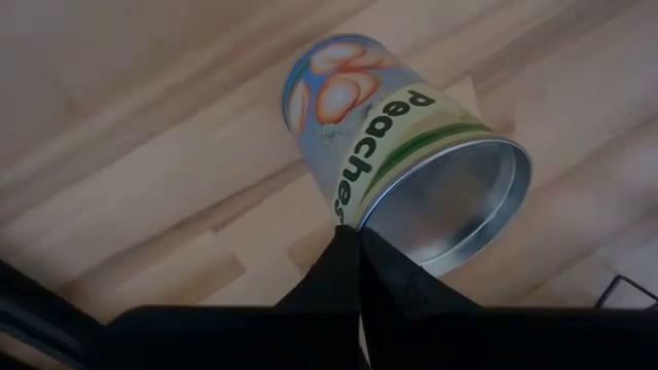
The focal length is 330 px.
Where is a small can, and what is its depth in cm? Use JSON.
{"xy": [435, 209], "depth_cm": 13.6}
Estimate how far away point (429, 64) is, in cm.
21.8
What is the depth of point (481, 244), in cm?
14.0
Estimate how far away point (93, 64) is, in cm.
16.5
